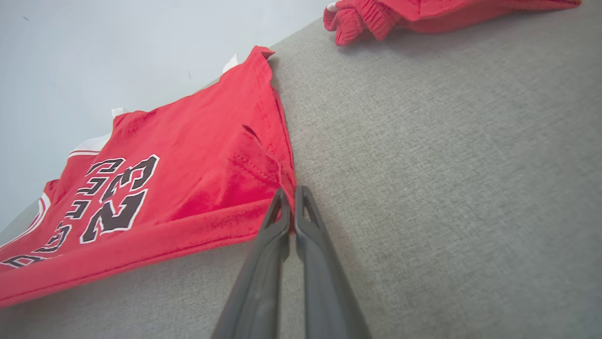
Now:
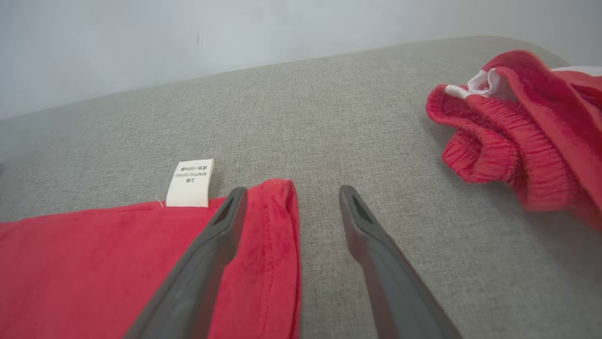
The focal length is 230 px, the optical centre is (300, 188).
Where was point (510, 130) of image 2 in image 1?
[351, 2]
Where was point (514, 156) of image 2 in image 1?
[354, 13]
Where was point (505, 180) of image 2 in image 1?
[361, 30]
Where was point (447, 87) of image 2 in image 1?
[328, 6]
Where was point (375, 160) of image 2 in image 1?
[301, 67]
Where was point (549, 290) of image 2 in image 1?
[402, 69]
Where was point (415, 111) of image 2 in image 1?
[326, 36]
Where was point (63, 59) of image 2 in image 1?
[101, 125]
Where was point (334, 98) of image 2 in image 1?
[277, 55]
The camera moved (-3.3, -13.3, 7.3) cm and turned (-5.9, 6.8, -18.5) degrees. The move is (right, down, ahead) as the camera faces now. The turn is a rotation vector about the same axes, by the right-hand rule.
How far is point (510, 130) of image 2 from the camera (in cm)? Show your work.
In image 1: (351, 2)
Lens distortion: too large to triangulate
Depth ≈ 11.4 cm
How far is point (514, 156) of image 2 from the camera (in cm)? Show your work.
In image 1: (354, 13)
Lens distortion: too large to triangulate
Depth ≈ 11.0 cm
